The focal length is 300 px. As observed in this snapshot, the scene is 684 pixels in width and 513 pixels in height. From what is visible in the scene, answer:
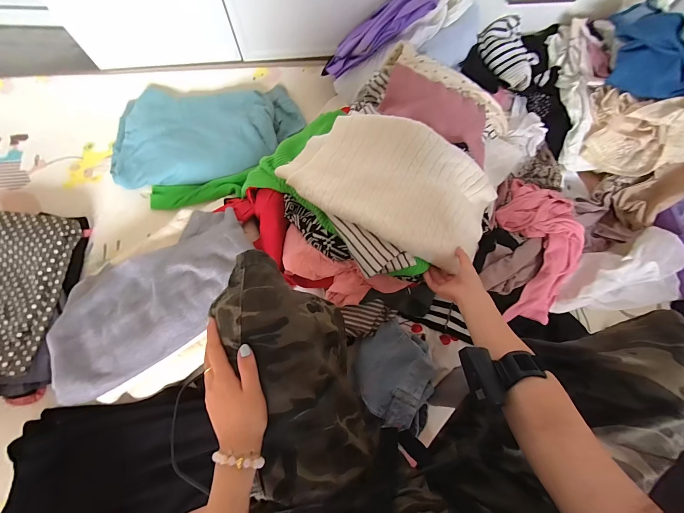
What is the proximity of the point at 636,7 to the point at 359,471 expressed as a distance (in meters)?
1.242

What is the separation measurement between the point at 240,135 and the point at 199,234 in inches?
12.11

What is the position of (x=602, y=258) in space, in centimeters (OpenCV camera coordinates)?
(64.1, 0.5, 74.3)

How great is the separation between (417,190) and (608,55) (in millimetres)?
825

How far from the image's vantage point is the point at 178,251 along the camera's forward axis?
0.703m

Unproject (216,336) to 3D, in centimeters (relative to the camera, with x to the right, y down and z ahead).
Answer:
(-15.6, 9.9, 37.6)

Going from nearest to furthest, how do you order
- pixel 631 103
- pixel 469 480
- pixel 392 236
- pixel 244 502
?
pixel 244 502, pixel 469 480, pixel 392 236, pixel 631 103

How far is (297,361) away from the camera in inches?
14.95

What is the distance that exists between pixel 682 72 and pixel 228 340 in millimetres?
1210

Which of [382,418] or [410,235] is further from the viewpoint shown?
[382,418]

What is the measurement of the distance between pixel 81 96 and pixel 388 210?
103.2 centimetres

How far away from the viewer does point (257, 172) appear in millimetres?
691

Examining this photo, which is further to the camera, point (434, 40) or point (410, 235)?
point (434, 40)

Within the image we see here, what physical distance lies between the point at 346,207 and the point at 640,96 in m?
0.866

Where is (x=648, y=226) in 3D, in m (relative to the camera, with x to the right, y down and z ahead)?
(0.801, -0.078, 0.789)

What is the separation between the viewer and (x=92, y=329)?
64.4cm

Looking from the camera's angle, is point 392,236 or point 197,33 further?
point 197,33

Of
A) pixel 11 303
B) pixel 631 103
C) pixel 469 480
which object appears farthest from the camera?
pixel 631 103

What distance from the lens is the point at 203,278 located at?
666 millimetres

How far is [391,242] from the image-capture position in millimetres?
551

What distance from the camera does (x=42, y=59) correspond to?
99.9cm

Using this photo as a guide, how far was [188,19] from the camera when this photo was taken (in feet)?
2.775

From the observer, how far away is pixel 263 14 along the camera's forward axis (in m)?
0.848
